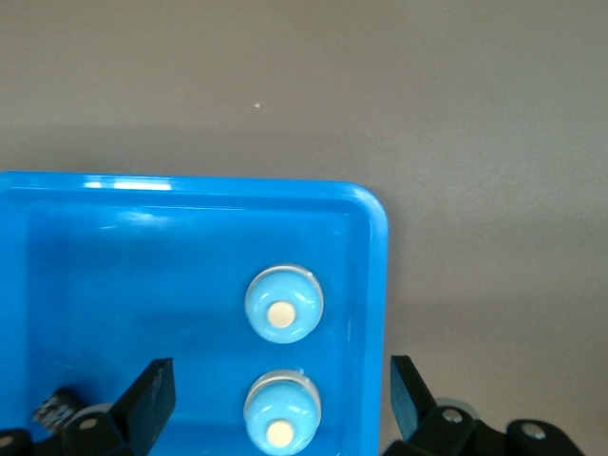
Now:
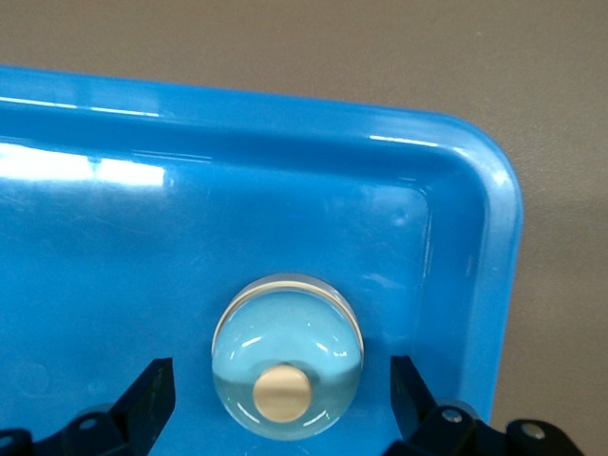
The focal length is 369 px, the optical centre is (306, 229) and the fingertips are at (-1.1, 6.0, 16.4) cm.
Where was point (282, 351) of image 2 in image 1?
[279, 296]
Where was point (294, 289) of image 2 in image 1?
[285, 269]
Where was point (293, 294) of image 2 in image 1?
[284, 272]
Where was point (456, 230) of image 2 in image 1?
[362, 235]
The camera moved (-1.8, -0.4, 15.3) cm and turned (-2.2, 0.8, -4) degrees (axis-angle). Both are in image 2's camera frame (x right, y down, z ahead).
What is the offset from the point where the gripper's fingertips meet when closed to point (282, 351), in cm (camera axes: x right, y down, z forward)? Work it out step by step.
Same point in image 1: (279, 296)
Lens distortion: small
With the camera's turn undone = (279, 296) rotated by (2.2, -0.8, 4) degrees = (270, 279)
Disparity in y = 279 - 351 = -72 px
Pixels from centre = 279 - 229 = 50 px
Depth = (focal length * move down - pixels from centre * move ahead) / disparity = (369 * (-0.4) - 50 * 15.3) / (-72) = (-147.6 - 765) / (-72) = -912.6 / (-72) = 12.7 cm
Right of the camera = (x - centre x) * depth / focal length = (282 - 306) * 12.7 / 369 = -0.8 cm
Down from the camera = (y - centre y) * depth / focal length = (351 - 229) * 12.7 / 369 = 4.2 cm
From the fingertips = (right, down, depth) - fingertips = (-0.8, 4.2, 12.7) - (-1.1, 6.0, 16.4) = (0.3, -1.8, -3.7) cm
Between the fingers? no
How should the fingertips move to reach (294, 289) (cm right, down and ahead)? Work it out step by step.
Same point in image 1: (285, 269)
Lens distortion: small
With the camera's turn undone = (285, 269) rotated by (2.2, -0.8, 4) degrees = (278, 253)
Disparity in y = 253 - 289 = -36 px
Pixels from centre = 253 - 229 = 24 px
Depth = (focal length * move down - pixels from centre * move ahead) / disparity = (369 * (-0.4) - 24 * 15.3) / (-36) = (-147.6 - 367.2) / (-36) = -514.8 / (-36) = 14.3 cm
Right of the camera = (x - centre x) * depth / focal length = (294 - 306) * 14.3 / 369 = -0.5 cm
Down from the camera = (y - centre y) * depth / focal length = (289 - 229) * 14.3 / 369 = 2.3 cm
From the fingertips = (right, down, depth) - fingertips = (-0.5, 2.3, 14.3) - (-1.1, 6.0, 16.4) = (0.6, -3.7, -2.1) cm
Between the fingers? no
